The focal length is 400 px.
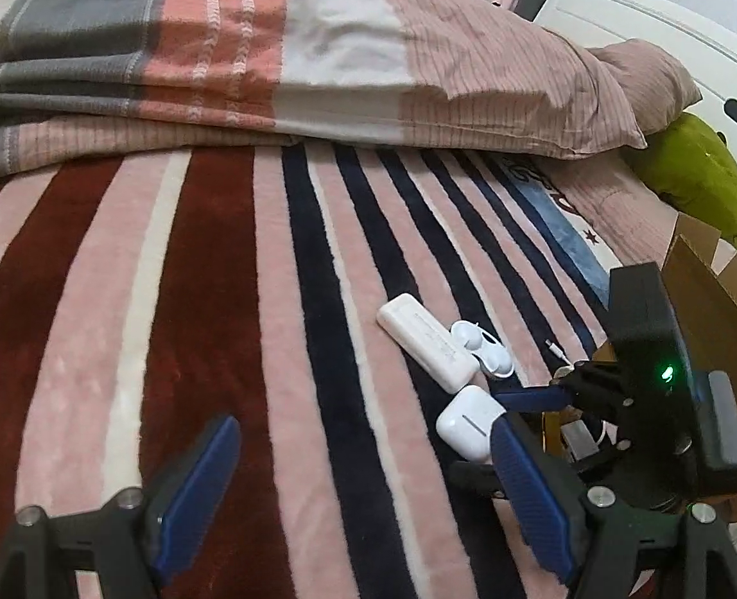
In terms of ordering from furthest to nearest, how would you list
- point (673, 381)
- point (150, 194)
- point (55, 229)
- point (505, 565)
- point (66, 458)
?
point (150, 194) → point (55, 229) → point (505, 565) → point (66, 458) → point (673, 381)

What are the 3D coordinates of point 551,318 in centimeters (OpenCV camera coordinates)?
(18.8, 1.8, 37.4)

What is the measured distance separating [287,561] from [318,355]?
13.4 cm

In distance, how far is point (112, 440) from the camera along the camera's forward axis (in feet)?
0.565

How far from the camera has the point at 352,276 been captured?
1.068 ft

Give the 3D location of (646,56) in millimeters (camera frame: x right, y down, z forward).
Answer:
(520, -462, 494)

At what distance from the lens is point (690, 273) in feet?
0.744

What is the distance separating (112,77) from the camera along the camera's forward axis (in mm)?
297

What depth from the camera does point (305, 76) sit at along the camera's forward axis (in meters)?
0.394

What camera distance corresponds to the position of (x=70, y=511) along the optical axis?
5.33 inches

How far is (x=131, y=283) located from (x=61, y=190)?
0.161 metres

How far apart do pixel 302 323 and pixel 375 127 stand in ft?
0.993

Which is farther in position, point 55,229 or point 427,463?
point 55,229

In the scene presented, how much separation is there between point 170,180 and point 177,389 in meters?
0.234

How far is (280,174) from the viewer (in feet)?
1.336

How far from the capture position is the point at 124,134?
33.6cm

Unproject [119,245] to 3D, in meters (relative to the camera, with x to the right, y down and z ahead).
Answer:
(-0.197, -0.044, 0.266)

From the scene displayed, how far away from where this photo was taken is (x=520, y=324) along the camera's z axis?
1.152ft

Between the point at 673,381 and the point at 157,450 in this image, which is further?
the point at 157,450

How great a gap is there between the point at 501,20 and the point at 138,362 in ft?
2.253

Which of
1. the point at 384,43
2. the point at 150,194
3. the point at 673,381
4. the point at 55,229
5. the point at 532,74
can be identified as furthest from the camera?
the point at 532,74

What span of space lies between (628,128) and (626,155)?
9.76 inches

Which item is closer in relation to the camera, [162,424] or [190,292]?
[162,424]
